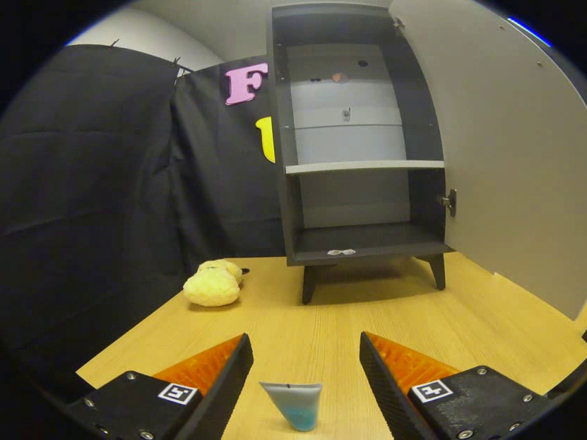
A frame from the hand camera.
Tell me the distance from the camera to the dark grey cabinet located at <357, 146>. (in cm) No need to be exact. Digits only. 66
Does the spot at <331, 76> or the wooden table located at <488, 309> sit farther from the camera? spot at <331, 76>
Calculate the distance from the yellow plush toy located at <213, 284> to the dark grey cabinet located at <357, 146>. (in cm) No need to be exact. Digits only. 59
I'm checking: the yellow plush toy located at <213, 284> further than 20 cm from the camera? Reply YES or NO. YES
The spot at <162, 332> to the wooden table located at <488, 309>, how far? (in cm) No need to be exact. Digits only. 67
What's the range from the camera to the spot at <162, 332>? (in cm) No need to be exact. Digits only. 37
The spot at <272, 92> — depth? (in cm) No need to be exact. Digits only. 39
closer to camera: the spot at <410, 342> or the spot at <157, 161>? spot at <410, 342>
